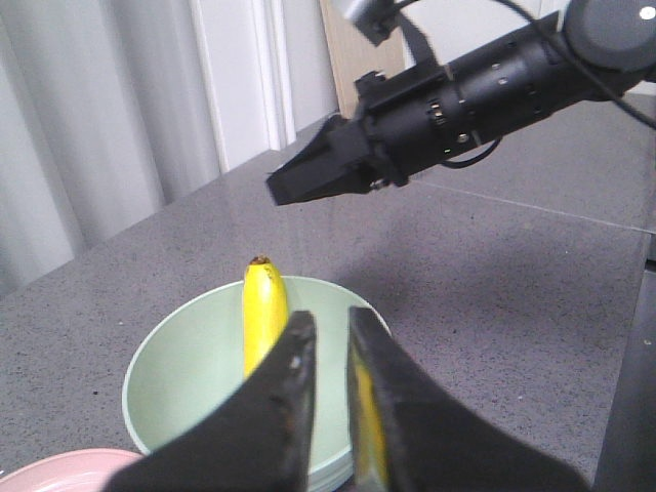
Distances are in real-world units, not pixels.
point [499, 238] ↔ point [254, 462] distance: 63.2 centimeters
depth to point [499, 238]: 65.4 centimeters
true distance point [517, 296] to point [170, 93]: 55.7 centimeters
